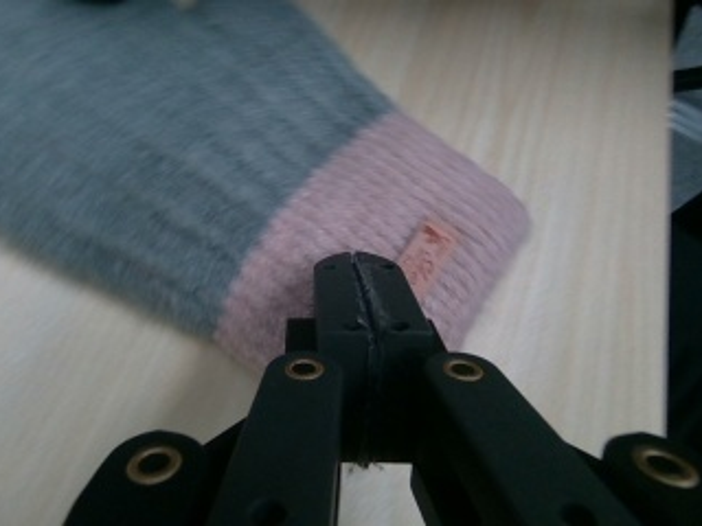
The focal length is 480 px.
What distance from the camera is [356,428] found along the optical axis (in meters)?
0.079

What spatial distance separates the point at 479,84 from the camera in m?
0.173

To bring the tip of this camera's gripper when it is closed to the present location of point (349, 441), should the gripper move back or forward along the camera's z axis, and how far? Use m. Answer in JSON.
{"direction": "back", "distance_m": 0.034}

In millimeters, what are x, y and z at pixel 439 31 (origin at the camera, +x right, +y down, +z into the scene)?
(32, -85, 177)

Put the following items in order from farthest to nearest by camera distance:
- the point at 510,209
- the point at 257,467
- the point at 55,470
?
the point at 510,209, the point at 55,470, the point at 257,467

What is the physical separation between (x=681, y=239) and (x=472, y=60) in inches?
9.00

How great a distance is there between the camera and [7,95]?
115 mm

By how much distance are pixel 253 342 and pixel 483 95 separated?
0.395 feet

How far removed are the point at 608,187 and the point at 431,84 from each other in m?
0.072

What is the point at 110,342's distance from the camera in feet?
0.348

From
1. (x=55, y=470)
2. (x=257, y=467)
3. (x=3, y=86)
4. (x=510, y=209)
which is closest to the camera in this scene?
(x=257, y=467)

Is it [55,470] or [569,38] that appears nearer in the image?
[55,470]

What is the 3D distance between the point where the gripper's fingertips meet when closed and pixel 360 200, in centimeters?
3.5

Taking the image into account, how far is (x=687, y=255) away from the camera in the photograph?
0.312 m

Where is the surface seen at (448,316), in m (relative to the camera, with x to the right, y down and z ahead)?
(0.027, 0.015, 0.135)

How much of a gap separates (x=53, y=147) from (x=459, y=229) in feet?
0.375

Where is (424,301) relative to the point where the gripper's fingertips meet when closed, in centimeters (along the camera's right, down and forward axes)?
(1.9, 0.4, 2.0)

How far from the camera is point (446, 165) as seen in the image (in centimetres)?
15.5

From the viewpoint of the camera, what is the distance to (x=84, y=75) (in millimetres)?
123

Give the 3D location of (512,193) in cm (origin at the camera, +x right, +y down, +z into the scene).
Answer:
(5.2, -2.2, 15.9)

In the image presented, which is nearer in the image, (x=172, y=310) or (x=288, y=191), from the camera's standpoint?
(x=172, y=310)

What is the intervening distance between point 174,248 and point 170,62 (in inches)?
2.33

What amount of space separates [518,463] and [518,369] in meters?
0.088

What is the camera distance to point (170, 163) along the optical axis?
0.399 feet

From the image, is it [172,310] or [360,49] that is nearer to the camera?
[172,310]

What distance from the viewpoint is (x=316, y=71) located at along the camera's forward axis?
0.496 ft

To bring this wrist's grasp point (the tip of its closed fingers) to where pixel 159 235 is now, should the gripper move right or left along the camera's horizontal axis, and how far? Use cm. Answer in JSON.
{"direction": "left", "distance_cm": 4.8}
